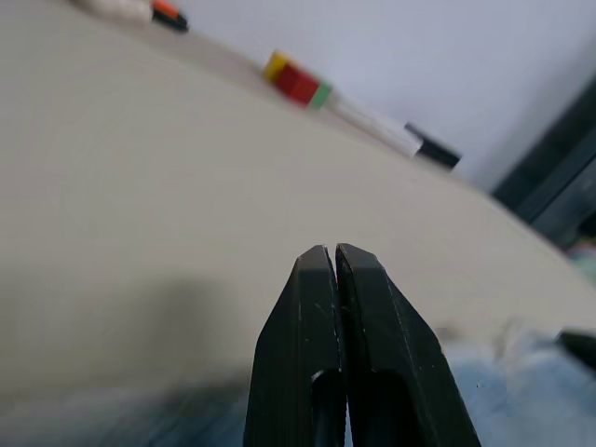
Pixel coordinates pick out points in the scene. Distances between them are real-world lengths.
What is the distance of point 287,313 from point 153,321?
0.046 m

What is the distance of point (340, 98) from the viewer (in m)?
0.610

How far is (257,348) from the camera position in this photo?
6.6 cm

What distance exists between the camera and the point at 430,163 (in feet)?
2.518

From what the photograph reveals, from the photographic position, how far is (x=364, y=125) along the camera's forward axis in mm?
627

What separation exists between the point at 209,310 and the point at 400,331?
0.066 m

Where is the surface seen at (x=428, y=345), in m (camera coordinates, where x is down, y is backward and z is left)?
(0.022, -0.065, -0.023)

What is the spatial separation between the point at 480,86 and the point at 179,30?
699mm

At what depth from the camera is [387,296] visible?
72 mm

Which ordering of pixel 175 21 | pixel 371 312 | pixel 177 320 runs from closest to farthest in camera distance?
pixel 371 312
pixel 177 320
pixel 175 21

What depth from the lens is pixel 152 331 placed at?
93 millimetres

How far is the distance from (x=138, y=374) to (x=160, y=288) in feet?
0.103

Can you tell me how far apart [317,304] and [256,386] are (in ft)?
0.059

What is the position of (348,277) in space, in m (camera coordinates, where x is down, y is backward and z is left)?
(0.011, -0.077, -0.010)

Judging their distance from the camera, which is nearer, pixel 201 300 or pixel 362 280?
pixel 362 280

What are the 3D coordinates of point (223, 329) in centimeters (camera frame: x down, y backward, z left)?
(3.1, -10.8, 2.2)

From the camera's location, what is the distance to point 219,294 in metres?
0.120

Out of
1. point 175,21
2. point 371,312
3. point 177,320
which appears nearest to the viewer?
point 371,312

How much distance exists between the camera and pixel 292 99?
0.485 metres

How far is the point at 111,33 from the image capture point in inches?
12.07

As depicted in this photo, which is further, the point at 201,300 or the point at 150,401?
the point at 201,300
